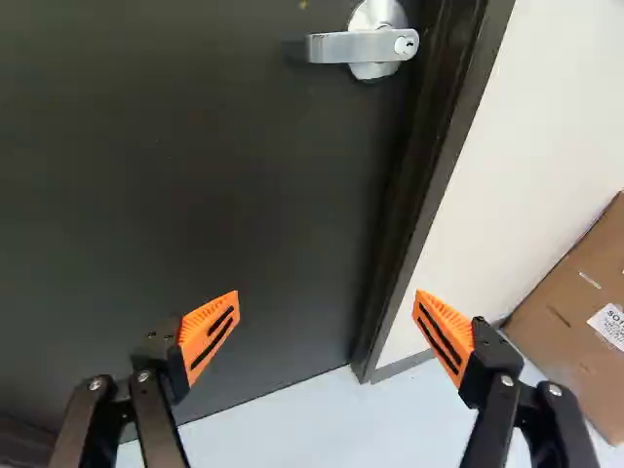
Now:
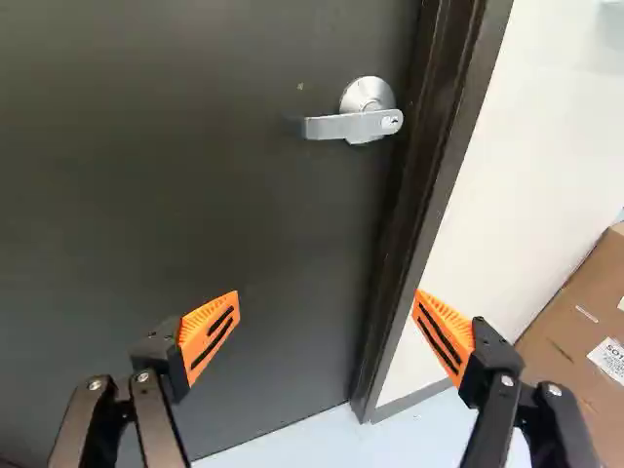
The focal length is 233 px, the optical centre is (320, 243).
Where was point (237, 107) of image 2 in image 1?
[231, 28]
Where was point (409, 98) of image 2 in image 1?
[425, 24]
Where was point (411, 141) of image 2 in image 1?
[426, 78]
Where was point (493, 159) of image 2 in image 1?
[512, 102]
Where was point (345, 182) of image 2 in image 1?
[351, 128]
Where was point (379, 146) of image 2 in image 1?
[390, 82]
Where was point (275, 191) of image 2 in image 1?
[275, 135]
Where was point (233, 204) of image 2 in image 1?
[229, 148]
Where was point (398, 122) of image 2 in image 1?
[413, 46]
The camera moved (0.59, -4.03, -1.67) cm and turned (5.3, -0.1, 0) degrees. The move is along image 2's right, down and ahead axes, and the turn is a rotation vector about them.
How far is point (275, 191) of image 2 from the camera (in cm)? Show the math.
Same point in image 1: (275, 135)
Lens distortion: small
Corrected for the turn = (275, 135) rotated by (-5.3, 0.1, 0) degrees = (277, 160)
Parallax in y = 160 − 191 = -31 px
Pixels from centre = 160 − 243 = -83 px
Depth = (focal length × move down − pixels from centre × move ahead) / parallax = (233 × (-4.03) − (-83) × (-1.67)) / (-31) = (-938.99 − 138.61) / (-31) = -1077.6 / (-31) = 34.8 cm
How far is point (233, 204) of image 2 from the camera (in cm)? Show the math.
Same point in image 1: (229, 148)
Lens distortion: small
Corrected for the turn = (229, 148) rotated by (-5.3, 0.1, 0) degrees = (232, 172)
Parallax in y = 172 − 204 = -32 px
Pixels from centre = 172 − 243 = -71 px
Depth = (focal length × move down − pixels from centre × move ahead) / parallax = (233 × (-4.03) − (-71) × (-1.67)) / (-32) = (-938.99 − 118.57) / (-32) = -1057.56 / (-32) = 33.0 cm
